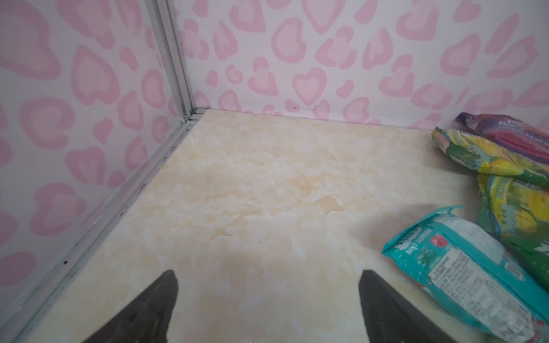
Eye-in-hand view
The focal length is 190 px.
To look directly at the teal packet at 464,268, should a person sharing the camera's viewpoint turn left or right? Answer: right
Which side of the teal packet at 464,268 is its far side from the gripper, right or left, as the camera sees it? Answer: right
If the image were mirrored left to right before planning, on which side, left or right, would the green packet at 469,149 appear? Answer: left
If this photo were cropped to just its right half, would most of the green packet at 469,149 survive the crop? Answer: yes
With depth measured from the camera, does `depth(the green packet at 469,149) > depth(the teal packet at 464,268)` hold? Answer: yes
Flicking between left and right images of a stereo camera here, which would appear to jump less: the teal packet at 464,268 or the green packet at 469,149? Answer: the green packet
